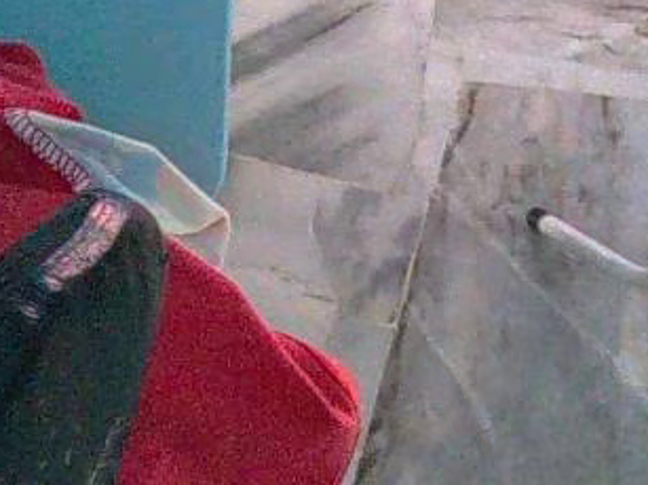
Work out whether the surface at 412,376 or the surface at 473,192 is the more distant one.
the surface at 473,192
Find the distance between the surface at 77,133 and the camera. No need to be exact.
approx. 201 mm
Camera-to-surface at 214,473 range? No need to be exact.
approx. 165 mm
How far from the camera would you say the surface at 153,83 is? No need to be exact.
approx. 349 mm
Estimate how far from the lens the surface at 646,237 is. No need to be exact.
approx. 1001 mm
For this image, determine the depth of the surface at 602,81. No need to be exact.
approx. 1195 mm
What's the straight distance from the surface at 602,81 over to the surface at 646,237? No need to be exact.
approx. 298 mm
